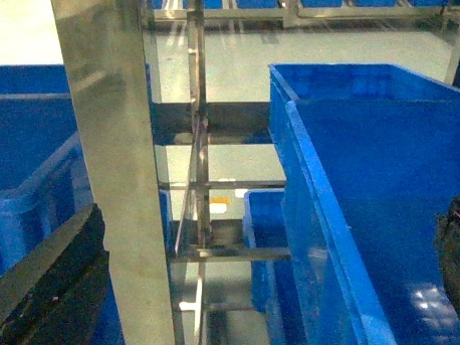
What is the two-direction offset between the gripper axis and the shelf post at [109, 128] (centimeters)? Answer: left 6.9 cm and down 2.8 cm
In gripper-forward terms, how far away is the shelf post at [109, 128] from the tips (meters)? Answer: roughly 0.092 m
